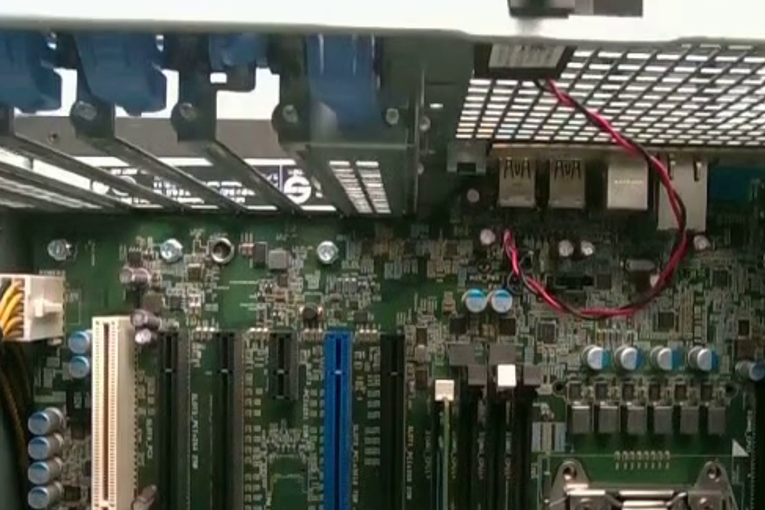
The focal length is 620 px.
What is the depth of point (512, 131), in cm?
18.9
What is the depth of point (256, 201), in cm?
21.3
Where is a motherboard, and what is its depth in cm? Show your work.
Position in the image: (355, 399)
Edge pixels: (48, 448), (755, 396)
Size in pixels = sqrt((755 - 48)**2 + (448 - 396)**2) = 709 px
Physical size ~ 26.8 cm
Depth = focal length * physical size / size in pixels = 620 * 26.8 / 709 = 23.4 cm
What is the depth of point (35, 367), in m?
0.231
